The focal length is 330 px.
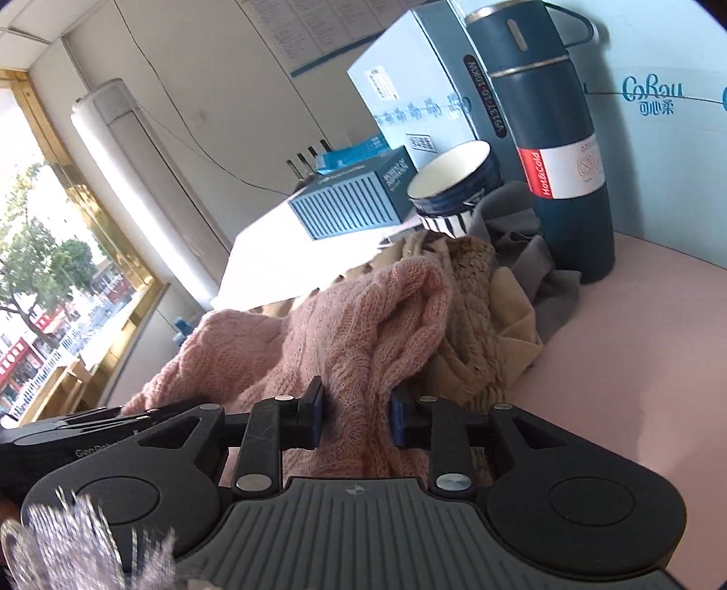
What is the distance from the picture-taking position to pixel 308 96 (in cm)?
186.1

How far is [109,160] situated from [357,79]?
140.3cm

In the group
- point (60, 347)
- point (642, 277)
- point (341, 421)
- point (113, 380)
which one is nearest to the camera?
point (341, 421)

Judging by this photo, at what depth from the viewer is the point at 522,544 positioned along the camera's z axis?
3.8 cm

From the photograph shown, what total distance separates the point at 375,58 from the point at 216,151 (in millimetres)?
1681

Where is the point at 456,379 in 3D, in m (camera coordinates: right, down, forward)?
(0.053, 0.039, 0.160)

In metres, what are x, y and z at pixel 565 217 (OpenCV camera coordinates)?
(0.161, -0.063, 0.213)

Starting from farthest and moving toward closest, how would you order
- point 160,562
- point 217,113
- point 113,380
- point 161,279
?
point 161,279 > point 217,113 > point 113,380 > point 160,562

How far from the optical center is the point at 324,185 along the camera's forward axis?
0.56 m

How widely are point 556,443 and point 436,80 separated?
1.463 feet

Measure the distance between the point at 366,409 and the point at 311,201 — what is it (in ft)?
1.68

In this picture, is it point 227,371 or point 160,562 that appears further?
point 227,371

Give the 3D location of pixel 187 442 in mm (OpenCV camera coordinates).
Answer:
(-37, 32, 66)

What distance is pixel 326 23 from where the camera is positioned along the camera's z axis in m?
1.67

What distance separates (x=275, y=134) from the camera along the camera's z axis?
1.90 metres

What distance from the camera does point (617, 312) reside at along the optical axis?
7.79 inches

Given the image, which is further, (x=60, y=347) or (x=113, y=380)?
(x=60, y=347)

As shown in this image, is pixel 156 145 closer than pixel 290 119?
Yes

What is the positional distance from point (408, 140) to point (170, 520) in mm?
726

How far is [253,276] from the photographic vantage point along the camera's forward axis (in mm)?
697

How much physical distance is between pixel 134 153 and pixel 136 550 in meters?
1.83

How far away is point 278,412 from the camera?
87mm

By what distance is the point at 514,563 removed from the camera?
34mm
